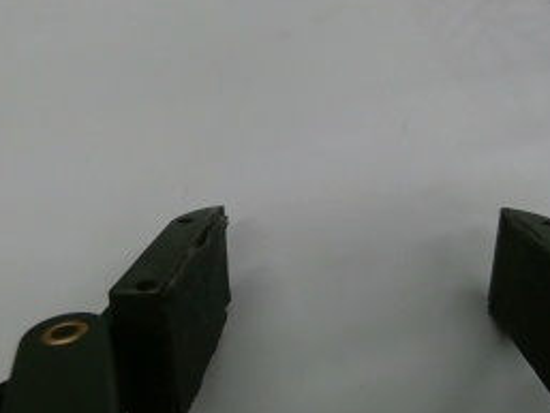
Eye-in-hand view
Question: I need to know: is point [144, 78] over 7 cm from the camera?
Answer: Yes.

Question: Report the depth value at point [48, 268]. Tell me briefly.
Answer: Looking through the camera, point [48, 268] is about 12.3 cm away.

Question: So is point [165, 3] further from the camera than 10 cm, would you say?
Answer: Yes.

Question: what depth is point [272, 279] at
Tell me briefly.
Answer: Point [272, 279] lies at roughly 11.5 cm from the camera.

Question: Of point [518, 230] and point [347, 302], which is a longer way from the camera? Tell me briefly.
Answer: Of the pair point [518, 230] and point [347, 302], the one farther out is point [347, 302].

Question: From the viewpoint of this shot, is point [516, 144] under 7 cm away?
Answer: No.

